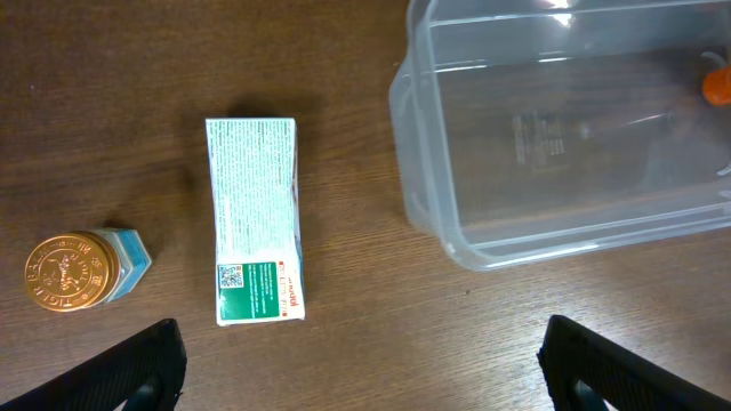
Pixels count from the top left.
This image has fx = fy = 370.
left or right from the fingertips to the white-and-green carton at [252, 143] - Left.
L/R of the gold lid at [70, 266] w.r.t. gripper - Left.
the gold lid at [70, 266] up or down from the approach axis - Down.
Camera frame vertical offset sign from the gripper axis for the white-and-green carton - Up.
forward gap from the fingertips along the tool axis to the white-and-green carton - 5.4 inches.
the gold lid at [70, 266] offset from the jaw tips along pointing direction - 3.0 inches.
